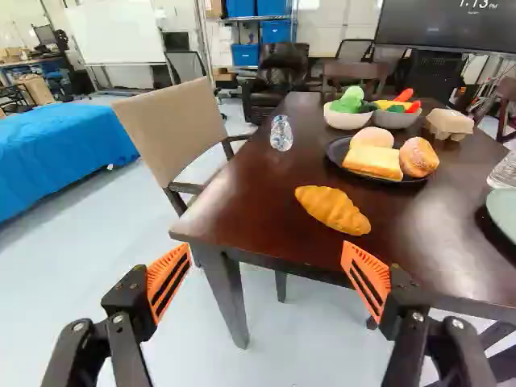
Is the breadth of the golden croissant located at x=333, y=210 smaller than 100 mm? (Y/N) Y
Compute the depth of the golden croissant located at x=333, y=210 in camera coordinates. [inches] 11.9 in
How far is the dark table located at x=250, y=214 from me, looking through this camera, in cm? 34.6 cm
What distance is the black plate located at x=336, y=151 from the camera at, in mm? 523 mm
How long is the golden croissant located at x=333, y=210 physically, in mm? 136 mm
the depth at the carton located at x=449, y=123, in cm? 56.5 cm
